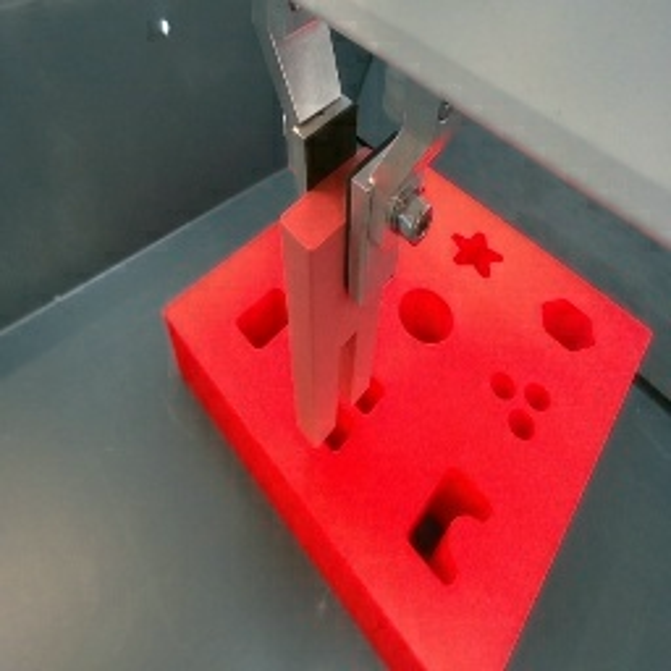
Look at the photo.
Which is nearer to us in this shot, the spot at pixel (129, 124) or the spot at pixel (370, 425)? -> That's the spot at pixel (370, 425).
From where the camera is, is the spot at pixel (593, 321) the more distant one compared to the spot at pixel (365, 536)? -> yes
How far is the spot at pixel (258, 570) from me, looking through this camera? -> Maybe 23.2 cm.
depth from camera for the spot at pixel (22, 352) -> Maybe 29.3 cm.
Guess how far the spot at pixel (522, 612) is from the lens. -> Roughly 18.2 cm from the viewpoint.
Measure the spot at pixel (593, 321) to the spot at pixel (258, 570), straight line. -> Looks like 24.6 cm.
